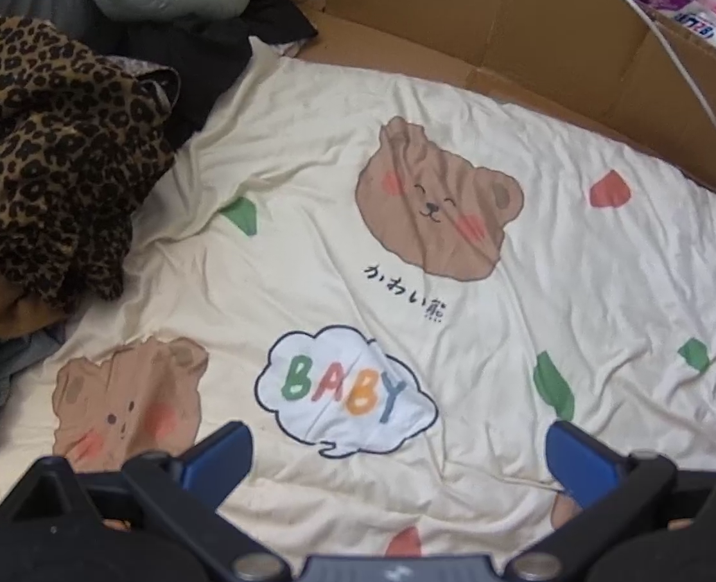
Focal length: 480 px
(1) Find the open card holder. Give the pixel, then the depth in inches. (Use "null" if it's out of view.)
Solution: null
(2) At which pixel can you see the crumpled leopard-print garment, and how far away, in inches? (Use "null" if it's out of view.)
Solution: (18, 151), 14.0 inches
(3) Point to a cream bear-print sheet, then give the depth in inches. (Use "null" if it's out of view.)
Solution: (532, 273), 20.4 inches
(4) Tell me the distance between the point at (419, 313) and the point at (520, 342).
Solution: 4.5 inches
